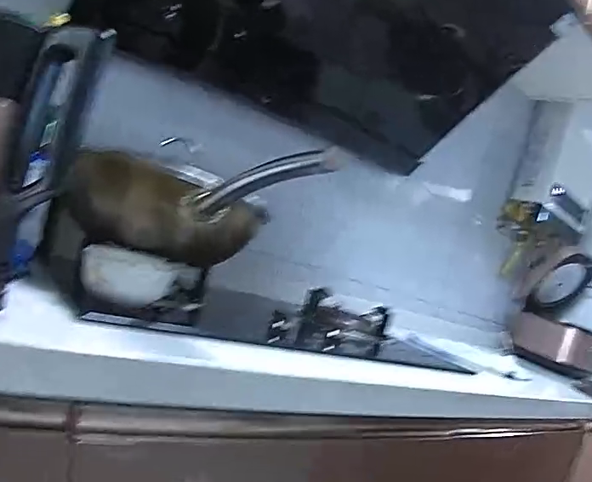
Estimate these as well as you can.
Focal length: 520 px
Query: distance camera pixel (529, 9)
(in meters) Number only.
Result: 0.952
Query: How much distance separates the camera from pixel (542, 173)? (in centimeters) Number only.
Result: 153.3
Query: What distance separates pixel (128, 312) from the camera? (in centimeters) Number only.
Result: 55.6
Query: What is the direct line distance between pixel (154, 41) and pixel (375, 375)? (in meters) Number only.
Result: 0.687
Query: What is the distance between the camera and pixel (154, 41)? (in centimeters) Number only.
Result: 87.4
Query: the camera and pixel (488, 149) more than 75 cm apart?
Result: yes
